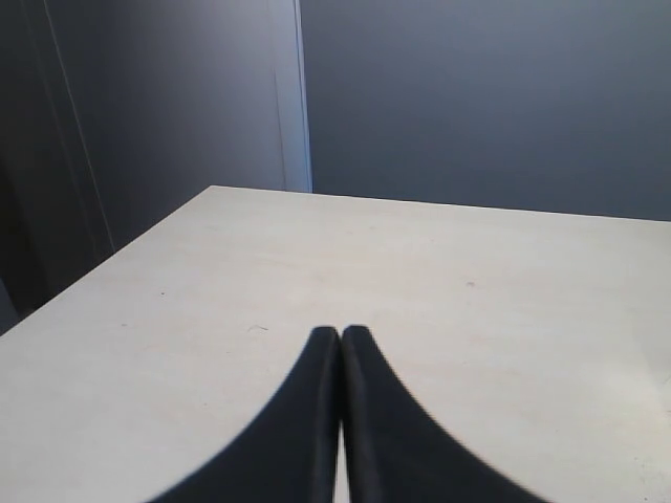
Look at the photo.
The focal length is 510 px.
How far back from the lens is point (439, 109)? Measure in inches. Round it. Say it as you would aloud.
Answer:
thirty-seven inches
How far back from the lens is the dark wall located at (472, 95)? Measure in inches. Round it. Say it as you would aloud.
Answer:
thirty-six inches
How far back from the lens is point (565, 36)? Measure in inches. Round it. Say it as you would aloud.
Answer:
thirty-three inches
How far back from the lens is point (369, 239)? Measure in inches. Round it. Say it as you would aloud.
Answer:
twenty-five inches
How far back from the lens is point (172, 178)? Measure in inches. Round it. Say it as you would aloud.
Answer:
forty-eight inches
